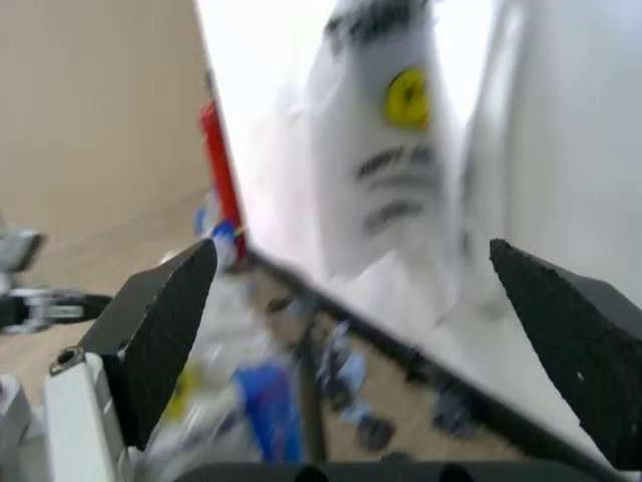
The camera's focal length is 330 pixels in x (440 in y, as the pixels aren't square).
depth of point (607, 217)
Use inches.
Roughly 11.8 inches
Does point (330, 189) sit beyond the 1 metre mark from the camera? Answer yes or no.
No
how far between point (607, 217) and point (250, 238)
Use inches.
Roughly 36.0 inches
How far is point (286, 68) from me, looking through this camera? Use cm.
Roughly 64.5 centimetres
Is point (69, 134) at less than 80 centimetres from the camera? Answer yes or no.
No
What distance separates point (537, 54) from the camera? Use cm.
Roughly 30.9 centimetres
